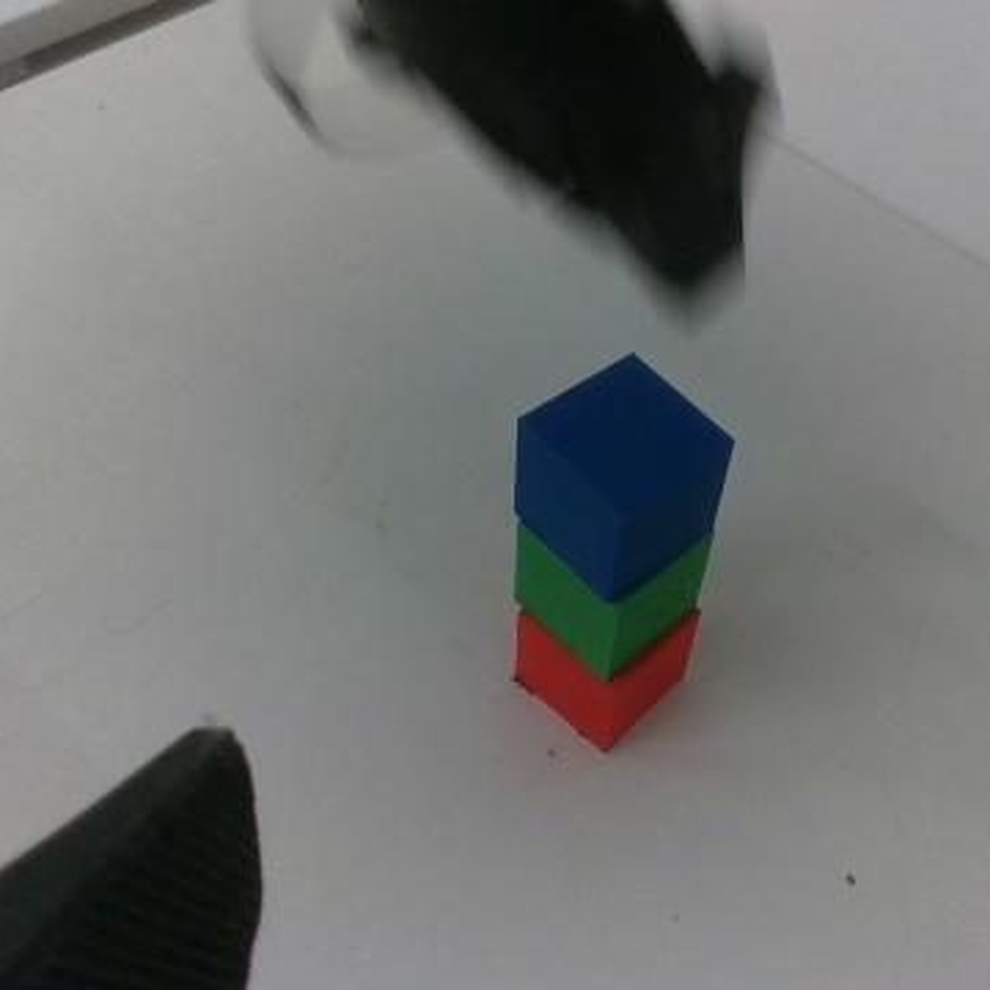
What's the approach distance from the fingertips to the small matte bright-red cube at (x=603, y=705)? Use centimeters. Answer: 31 centimeters
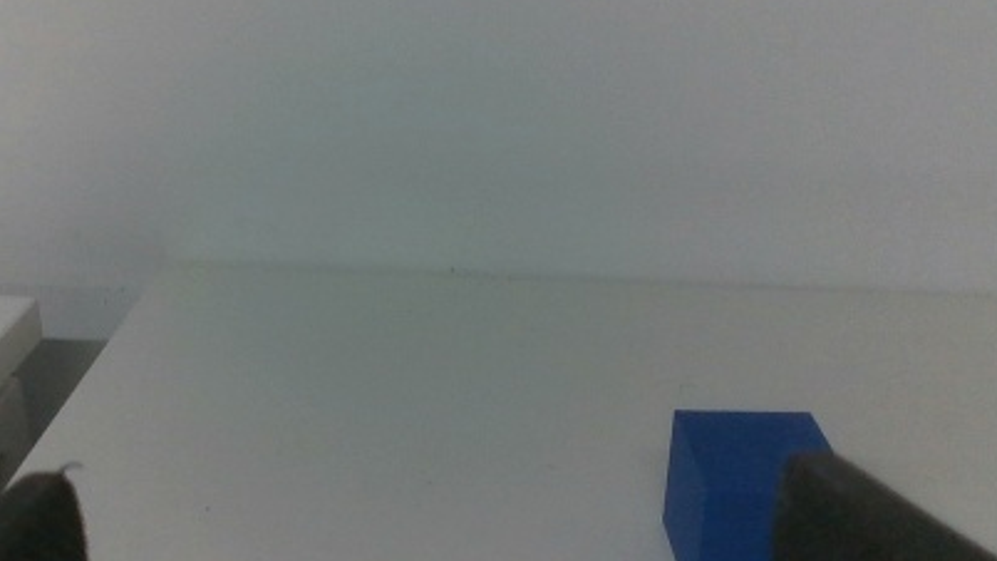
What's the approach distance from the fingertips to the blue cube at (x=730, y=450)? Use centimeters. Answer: 25 centimeters
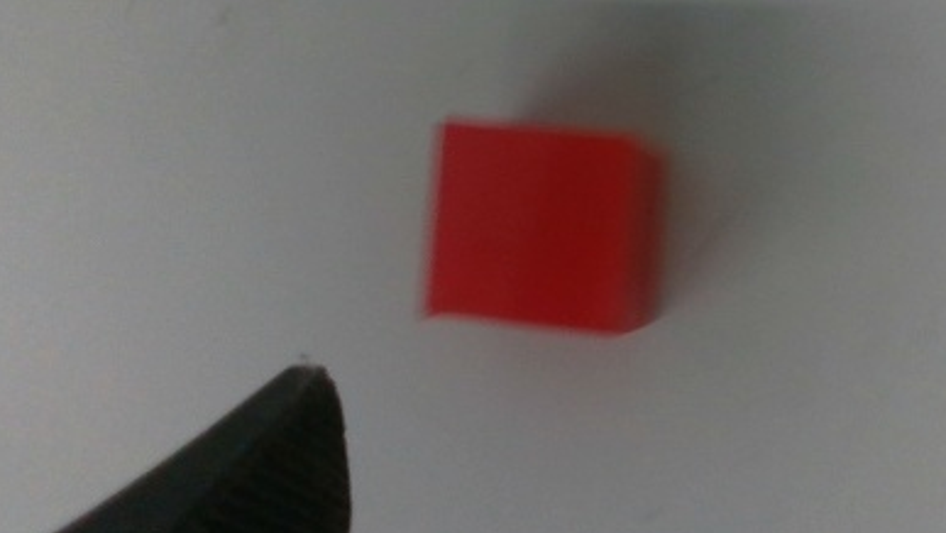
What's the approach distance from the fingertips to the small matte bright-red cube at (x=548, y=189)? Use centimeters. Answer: 14 centimeters
